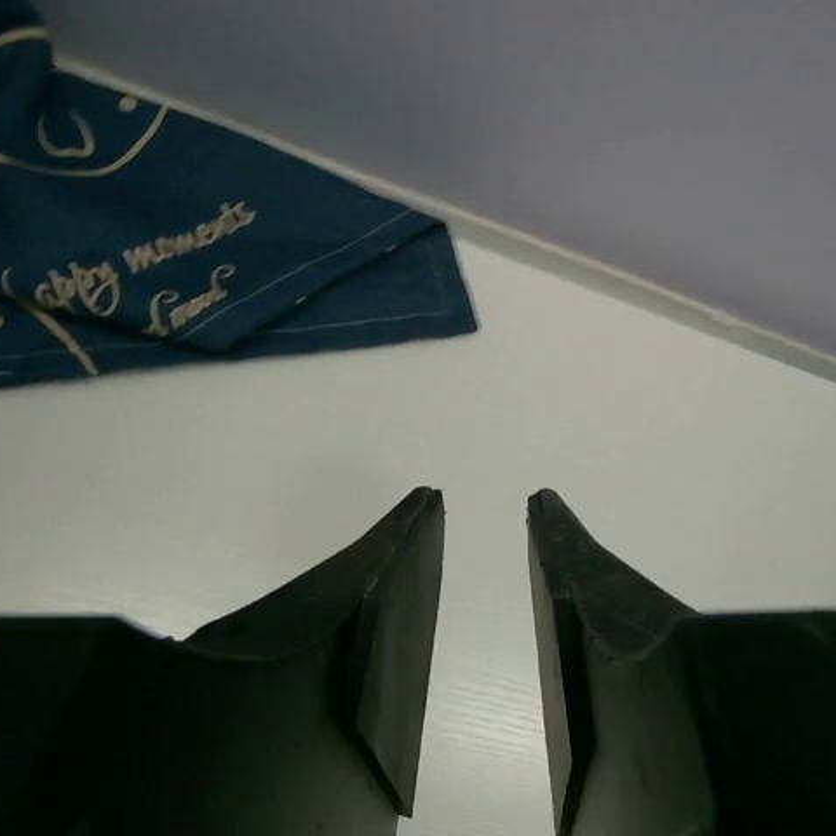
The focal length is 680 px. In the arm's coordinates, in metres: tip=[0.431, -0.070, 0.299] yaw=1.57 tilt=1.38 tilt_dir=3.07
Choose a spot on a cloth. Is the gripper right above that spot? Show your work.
Cloth: at (126, 234)
Spot straight below the gripper: (314, 670)
Gap right in the picture ≈ -0.148 m
Gap up in the picture ≈ 0.241 m
Picture right, in the arm's axes = (cos(yaw), sin(yaw)) = (cos(1.57), sin(1.57)) = (0.001, 1.000)
Picture up, in the arm's axes = (-sin(yaw), cos(yaw)) = (-1.000, 0.001)
Move = gap right · picture right + gap up · picture up = -0.148 · (0.001, 1.000) + 0.241 · (-1.000, 0.001) = (-0.241, -0.148) m
Goal = tip + move = (0.431, -0.070) + (-0.241, -0.148) = (0.190, -0.218) m
Distance to move = √((-0.241)² + (-0.148)²) = 0.283 m
Lined up (within 0.02 m)? 0.283 ≥ 0.02, so no
